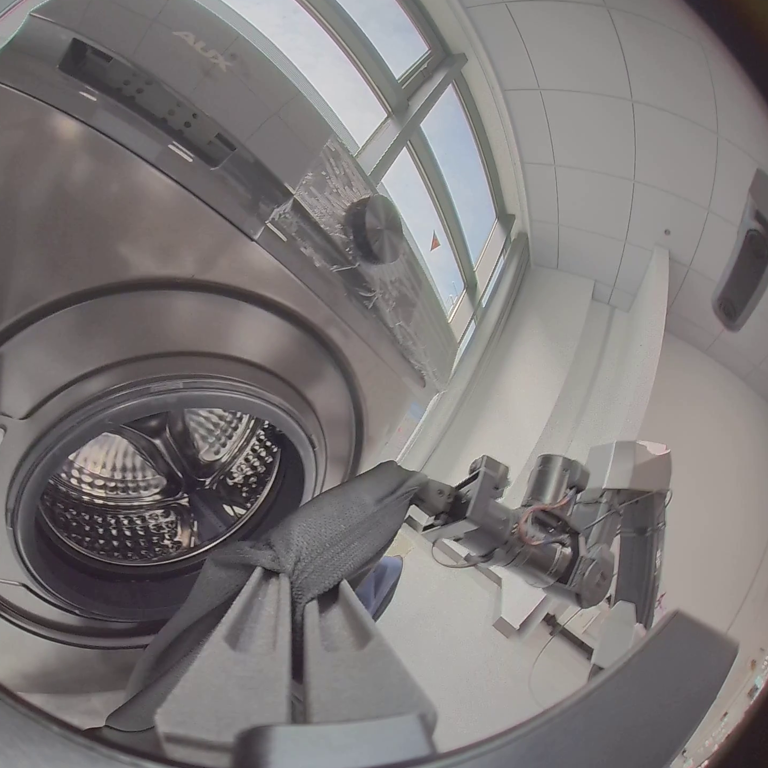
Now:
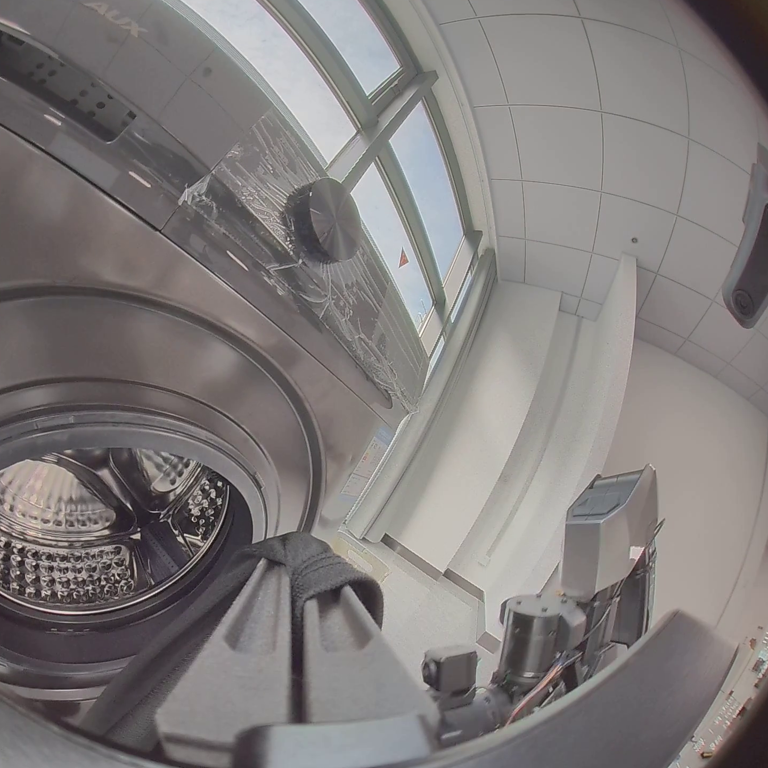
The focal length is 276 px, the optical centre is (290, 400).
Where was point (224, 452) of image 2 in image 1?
[290, 416]
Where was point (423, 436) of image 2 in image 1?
[451, 420]
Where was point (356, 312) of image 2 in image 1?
[398, 304]
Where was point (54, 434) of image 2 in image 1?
[164, 396]
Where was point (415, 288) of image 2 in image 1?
[446, 270]
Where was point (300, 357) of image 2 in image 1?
[350, 339]
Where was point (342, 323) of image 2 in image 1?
[386, 313]
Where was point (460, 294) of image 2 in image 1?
[492, 278]
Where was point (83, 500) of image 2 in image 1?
[137, 468]
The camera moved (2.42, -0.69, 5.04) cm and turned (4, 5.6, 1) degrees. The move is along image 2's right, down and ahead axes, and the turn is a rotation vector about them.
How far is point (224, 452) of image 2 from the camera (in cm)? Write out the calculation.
Same point in image 1: (290, 416)
Lens distortion: small
With the camera's turn undone = (290, 416) rotated by (-4, -5.6, -1) degrees = (263, 436)
Parallax in x = 263 − 224 = 39 px
Pixels from centre = 263 − 290 = -27 px
Depth = (focal length × move right − pixels from centre × move ahead) / parallax = (276 × 2.42 − (-27) × 5.04) / 39 = (667.92 − (-136.08)) / 39 = 804 / 39 = 20.6 cm
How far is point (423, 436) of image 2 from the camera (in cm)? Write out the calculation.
Same point in image 1: (451, 420)
Lens distortion: too large to triangulate
Depth ≈ 203.2 cm
